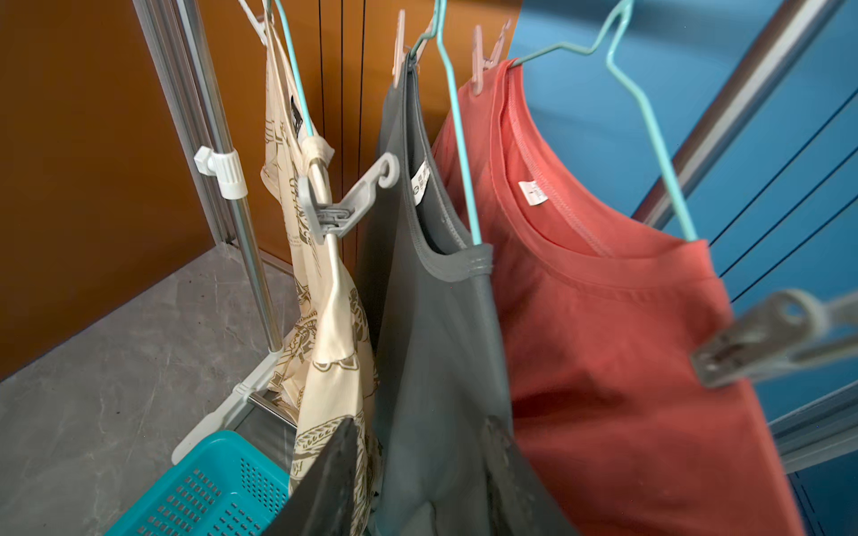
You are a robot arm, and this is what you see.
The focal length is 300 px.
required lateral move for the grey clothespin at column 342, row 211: left
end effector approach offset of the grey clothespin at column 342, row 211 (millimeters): 82
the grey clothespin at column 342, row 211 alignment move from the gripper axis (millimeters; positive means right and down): [-40, -42]
